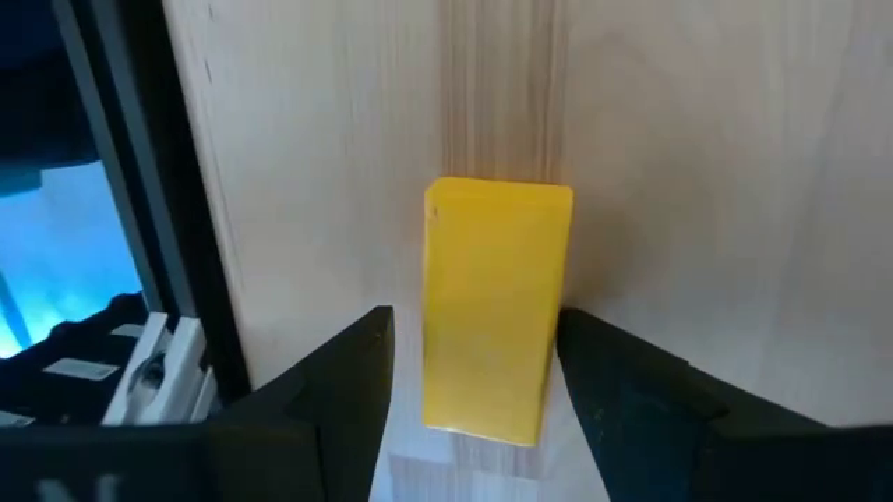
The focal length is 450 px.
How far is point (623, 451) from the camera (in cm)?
8.1
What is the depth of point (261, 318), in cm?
14.2
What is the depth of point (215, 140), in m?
0.121
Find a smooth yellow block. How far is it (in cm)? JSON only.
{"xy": [497, 222], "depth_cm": 8.8}
